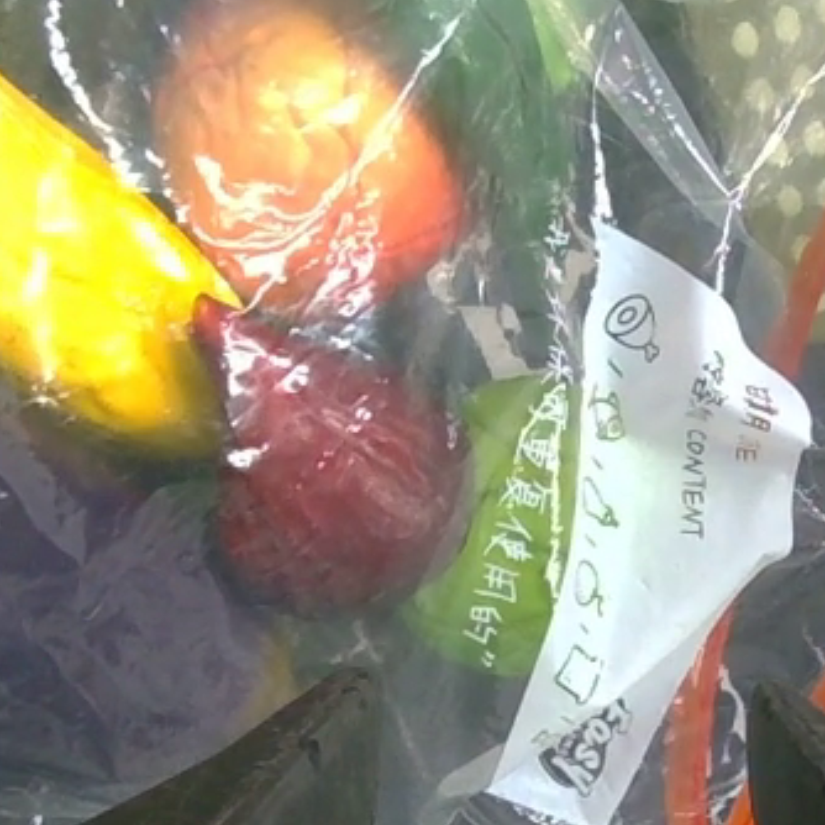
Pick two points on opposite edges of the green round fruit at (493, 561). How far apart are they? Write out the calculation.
Real span: about 5.6 cm
Edges: (465, 663), (546, 375)
Apparent span = sqrt((546 - 465)^2 + (663 - 375)^2) = 299 px
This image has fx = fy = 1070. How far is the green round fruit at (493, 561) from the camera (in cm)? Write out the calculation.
Distance = focal length * real span / apparent span = 1070 * 5.6 / 299 = 20.0 cm
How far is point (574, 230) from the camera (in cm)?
19.9
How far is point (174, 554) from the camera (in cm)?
17.7
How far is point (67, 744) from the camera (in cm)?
17.0
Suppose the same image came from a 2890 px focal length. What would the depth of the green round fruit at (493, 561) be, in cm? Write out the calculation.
Distance = focal length * real span / apparent span = 2890 * 5.6 / 299 = 54.1 cm
